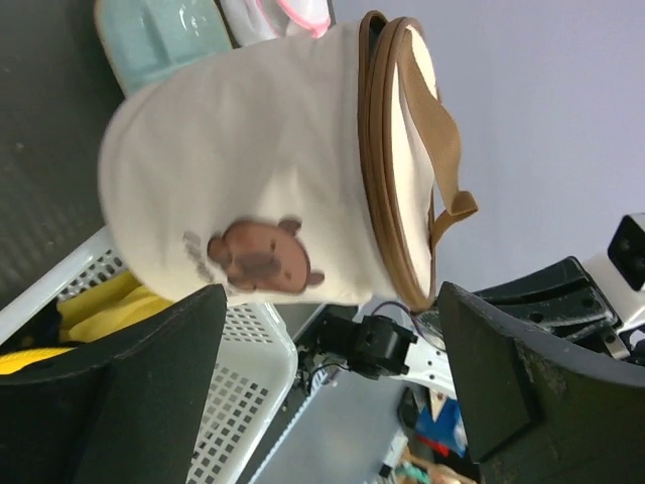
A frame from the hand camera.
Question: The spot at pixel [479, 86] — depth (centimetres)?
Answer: Somewhere near 60.6 centimetres.

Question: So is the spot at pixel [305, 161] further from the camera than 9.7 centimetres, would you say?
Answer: yes

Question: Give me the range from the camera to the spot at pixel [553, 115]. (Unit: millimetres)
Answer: That's 574 millimetres.

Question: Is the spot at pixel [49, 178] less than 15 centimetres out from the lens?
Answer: no

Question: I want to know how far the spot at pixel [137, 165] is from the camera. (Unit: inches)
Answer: Depth: 8.9 inches.

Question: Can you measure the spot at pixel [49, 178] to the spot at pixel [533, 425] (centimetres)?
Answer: 36.6 centimetres

